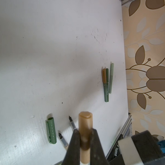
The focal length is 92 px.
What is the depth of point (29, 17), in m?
0.183
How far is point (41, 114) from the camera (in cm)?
20.3
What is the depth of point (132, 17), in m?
0.584
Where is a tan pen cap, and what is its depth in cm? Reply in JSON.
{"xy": [85, 123], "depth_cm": 8.0}
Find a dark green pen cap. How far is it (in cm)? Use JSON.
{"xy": [52, 132], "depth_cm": 21.0}
